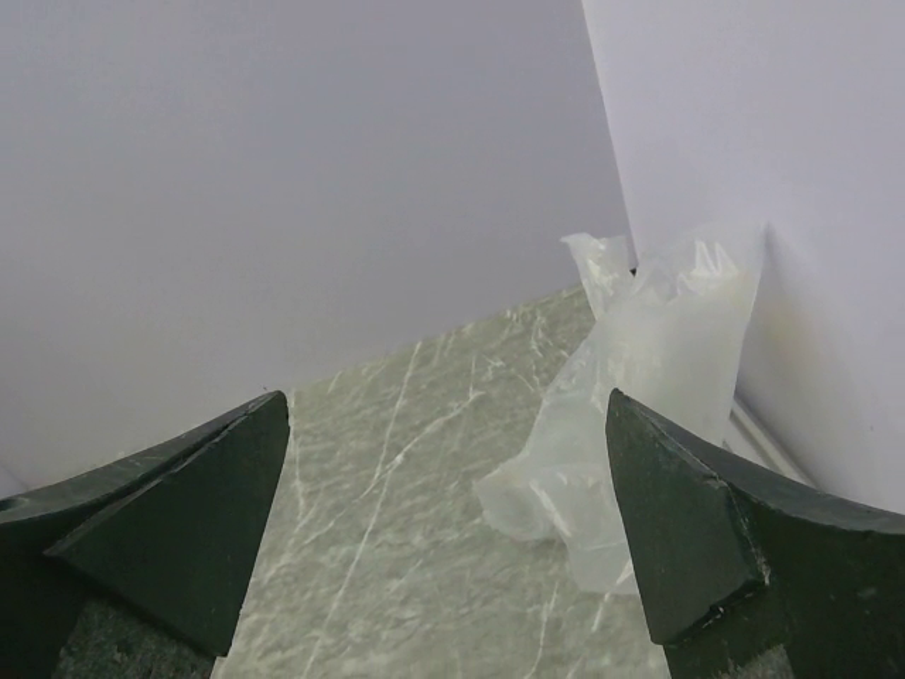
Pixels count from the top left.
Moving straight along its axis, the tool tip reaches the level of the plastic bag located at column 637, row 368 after 17.6 cm.
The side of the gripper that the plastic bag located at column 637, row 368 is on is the right.
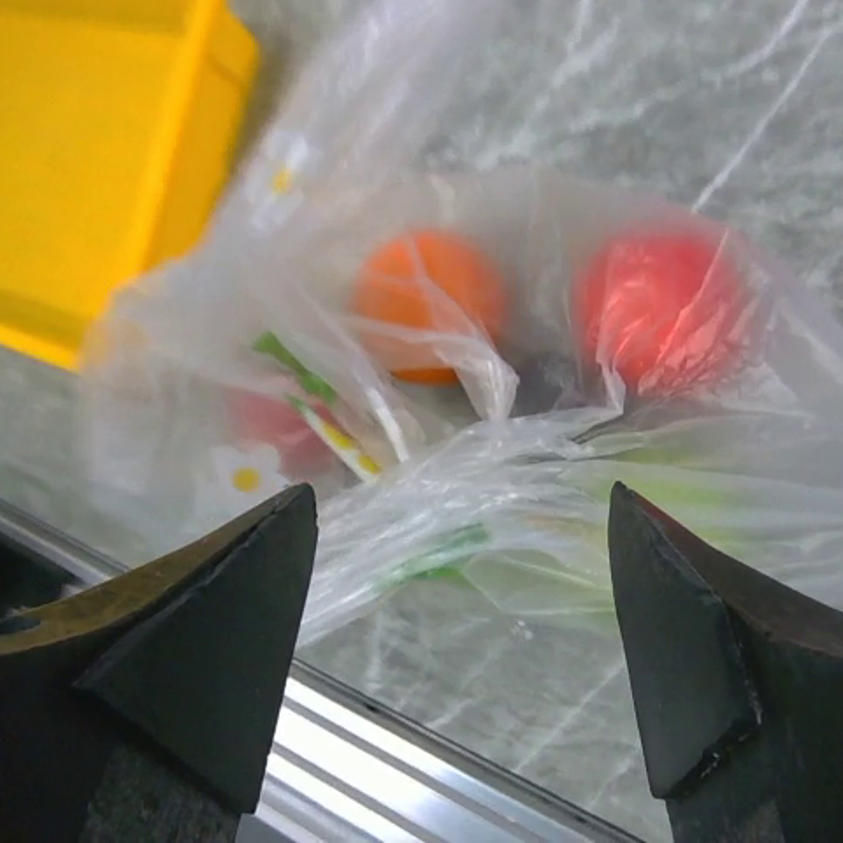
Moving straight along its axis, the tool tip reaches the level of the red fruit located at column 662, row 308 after 15.8 cm.
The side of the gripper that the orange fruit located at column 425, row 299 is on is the left.
